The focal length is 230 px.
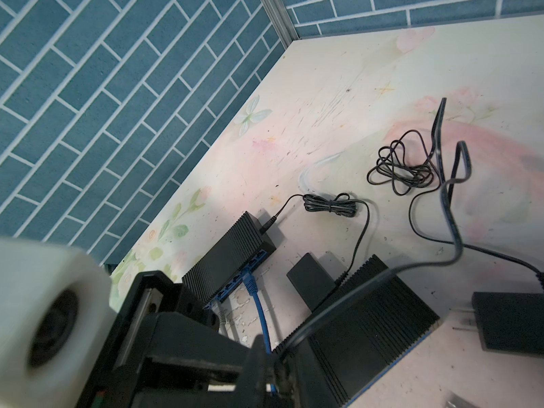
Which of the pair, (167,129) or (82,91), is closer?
(82,91)

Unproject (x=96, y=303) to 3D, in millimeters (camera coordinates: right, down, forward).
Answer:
(-55, 29, 72)

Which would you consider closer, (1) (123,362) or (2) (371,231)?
(1) (123,362)

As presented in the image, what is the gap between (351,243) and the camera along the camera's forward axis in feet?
0.840

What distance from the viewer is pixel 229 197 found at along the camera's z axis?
1.402 feet

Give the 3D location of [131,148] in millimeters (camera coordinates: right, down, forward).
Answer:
(-317, -116, 531)

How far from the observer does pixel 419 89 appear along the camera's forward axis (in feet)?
1.004

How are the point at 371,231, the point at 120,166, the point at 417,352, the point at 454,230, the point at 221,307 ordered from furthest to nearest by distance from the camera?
1. the point at 120,166
2. the point at 221,307
3. the point at 371,231
4. the point at 454,230
5. the point at 417,352

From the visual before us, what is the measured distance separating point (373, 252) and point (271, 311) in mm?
134

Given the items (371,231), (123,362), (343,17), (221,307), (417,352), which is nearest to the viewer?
(123,362)

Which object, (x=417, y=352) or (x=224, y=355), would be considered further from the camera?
(x=417, y=352)

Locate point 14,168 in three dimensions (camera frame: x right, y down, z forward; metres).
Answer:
(-0.476, -0.060, 0.438)

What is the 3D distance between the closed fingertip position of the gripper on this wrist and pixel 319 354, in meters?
0.130

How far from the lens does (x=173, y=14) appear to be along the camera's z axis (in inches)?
19.16

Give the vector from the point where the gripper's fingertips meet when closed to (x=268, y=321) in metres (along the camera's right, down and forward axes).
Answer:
(-0.004, 0.077, 0.177)

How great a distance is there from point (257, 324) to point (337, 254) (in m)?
0.126

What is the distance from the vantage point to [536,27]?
10.19 inches

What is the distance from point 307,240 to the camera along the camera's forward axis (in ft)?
0.957

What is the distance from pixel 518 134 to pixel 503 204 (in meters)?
0.074

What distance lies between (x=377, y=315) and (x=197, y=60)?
588 mm

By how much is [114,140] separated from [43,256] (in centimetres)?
54.8

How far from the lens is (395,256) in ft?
0.735

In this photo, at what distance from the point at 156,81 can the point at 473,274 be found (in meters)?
0.608

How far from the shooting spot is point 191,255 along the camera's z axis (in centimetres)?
41.2

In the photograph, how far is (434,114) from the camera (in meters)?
0.276

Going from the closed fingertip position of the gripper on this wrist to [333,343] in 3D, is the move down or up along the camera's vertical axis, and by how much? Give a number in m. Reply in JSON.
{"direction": "down", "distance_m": 0.059}

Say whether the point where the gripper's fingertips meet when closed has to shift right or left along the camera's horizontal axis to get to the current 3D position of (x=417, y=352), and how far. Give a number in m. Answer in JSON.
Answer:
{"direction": "right", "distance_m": 0.118}
